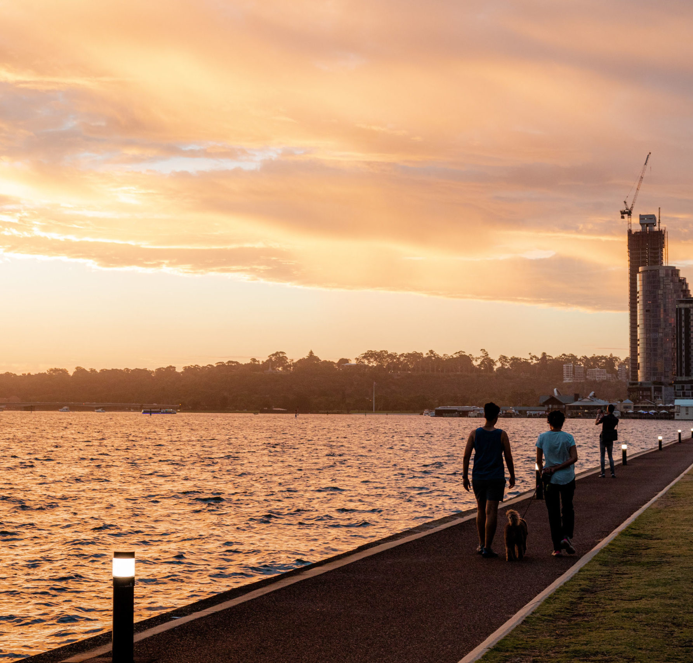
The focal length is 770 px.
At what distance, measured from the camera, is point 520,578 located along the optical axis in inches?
438

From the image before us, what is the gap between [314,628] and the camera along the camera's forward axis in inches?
341

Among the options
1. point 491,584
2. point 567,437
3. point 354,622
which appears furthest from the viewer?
point 567,437

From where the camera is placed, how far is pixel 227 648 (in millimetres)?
7941

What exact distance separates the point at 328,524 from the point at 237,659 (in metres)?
17.4

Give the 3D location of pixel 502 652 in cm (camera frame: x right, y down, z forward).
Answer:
(152, 311, 748)

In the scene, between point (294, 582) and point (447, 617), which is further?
point (294, 582)

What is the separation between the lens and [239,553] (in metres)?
20.0

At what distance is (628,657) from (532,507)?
1267 centimetres

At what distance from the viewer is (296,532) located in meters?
23.3

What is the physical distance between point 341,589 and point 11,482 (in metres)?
39.3

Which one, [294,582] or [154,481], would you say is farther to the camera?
[154,481]

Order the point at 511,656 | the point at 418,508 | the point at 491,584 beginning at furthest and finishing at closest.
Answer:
the point at 418,508 → the point at 491,584 → the point at 511,656

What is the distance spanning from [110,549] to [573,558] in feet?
45.1

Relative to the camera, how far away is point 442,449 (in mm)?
78875

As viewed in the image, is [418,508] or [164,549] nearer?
[164,549]

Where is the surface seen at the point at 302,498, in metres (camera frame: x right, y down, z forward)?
(-1.91, 7.18, 33.22)

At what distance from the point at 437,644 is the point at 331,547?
12723 mm

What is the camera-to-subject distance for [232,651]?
7812 millimetres

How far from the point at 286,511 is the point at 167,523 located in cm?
446

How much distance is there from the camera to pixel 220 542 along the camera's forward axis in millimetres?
21906

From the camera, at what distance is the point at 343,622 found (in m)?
8.92

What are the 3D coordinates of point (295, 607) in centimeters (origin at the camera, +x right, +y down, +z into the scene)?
(-64, 344, 960)
